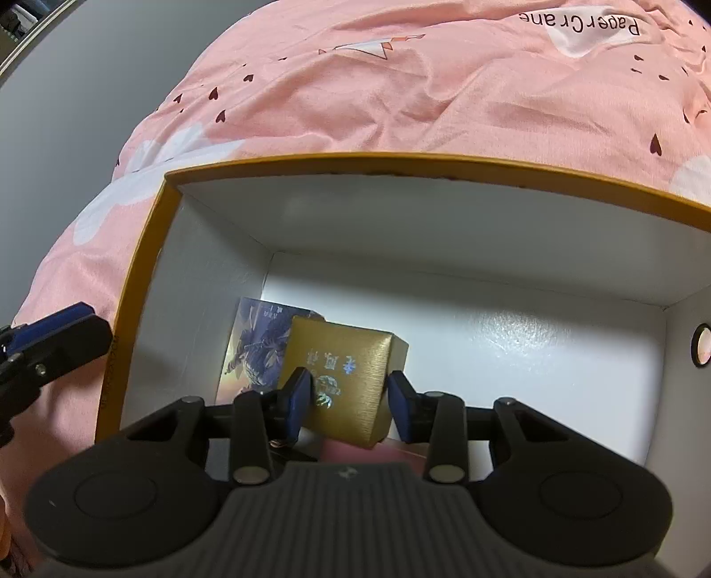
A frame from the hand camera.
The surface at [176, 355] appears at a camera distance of 18 cm.
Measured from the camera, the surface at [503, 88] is 18 cm away.
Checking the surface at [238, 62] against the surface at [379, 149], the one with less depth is the surface at [379, 149].
